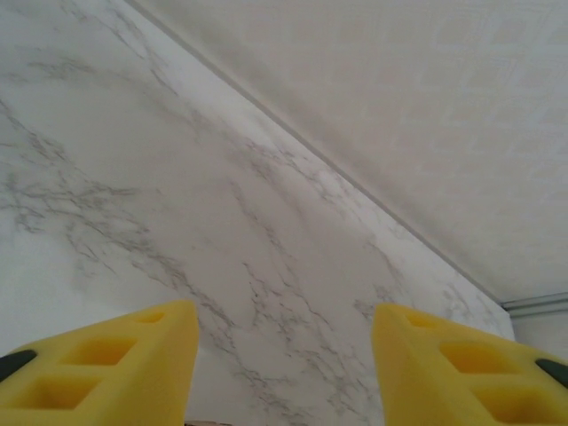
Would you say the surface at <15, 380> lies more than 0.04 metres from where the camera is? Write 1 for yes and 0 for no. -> 1
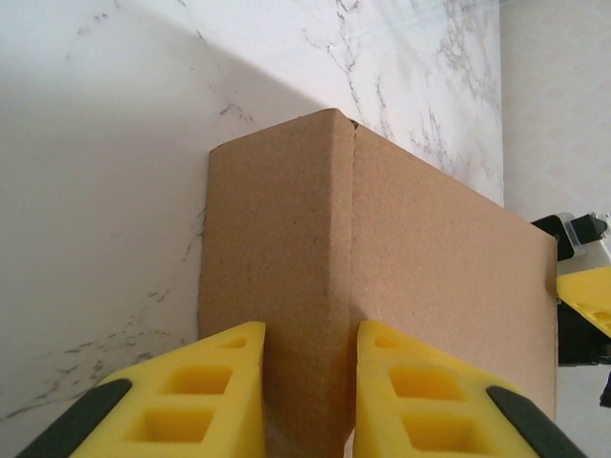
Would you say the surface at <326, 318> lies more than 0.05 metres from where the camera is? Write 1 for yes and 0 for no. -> 1
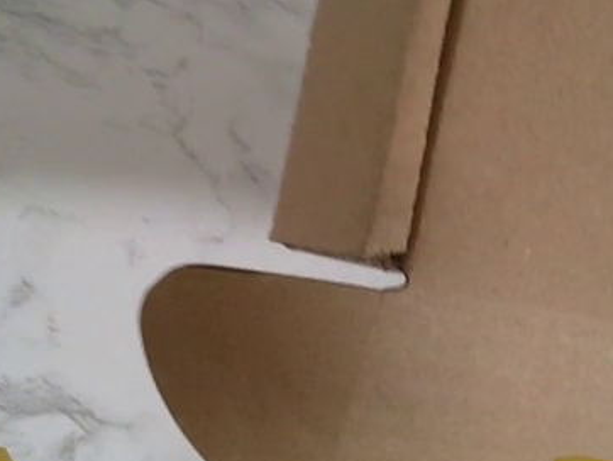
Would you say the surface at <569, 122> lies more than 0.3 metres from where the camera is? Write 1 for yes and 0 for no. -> 0
